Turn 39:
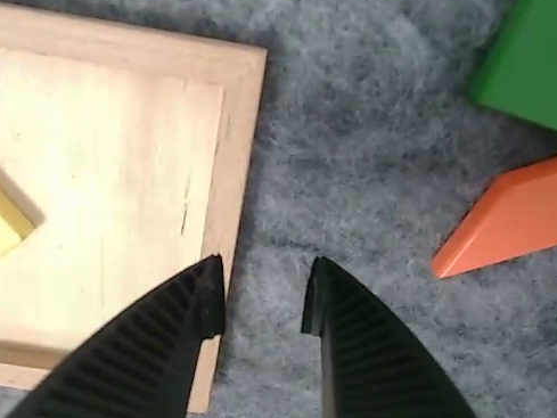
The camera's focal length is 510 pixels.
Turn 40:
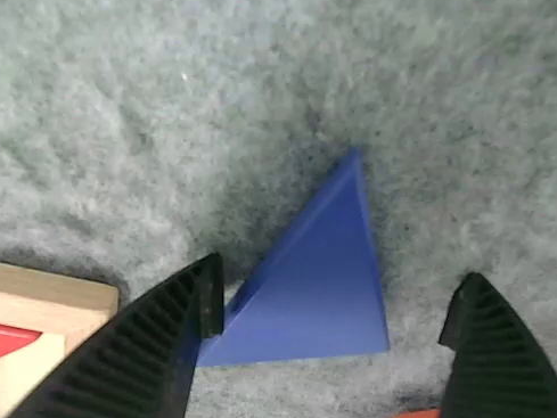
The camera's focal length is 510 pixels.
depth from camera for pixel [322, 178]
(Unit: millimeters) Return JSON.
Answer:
{"value_mm": 106}
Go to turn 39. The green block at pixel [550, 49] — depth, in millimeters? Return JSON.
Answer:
{"value_mm": 130}
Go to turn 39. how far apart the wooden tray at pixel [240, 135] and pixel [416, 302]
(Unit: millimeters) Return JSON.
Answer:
{"value_mm": 82}
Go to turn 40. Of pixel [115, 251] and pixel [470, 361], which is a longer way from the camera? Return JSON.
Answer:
{"value": "pixel [115, 251]"}
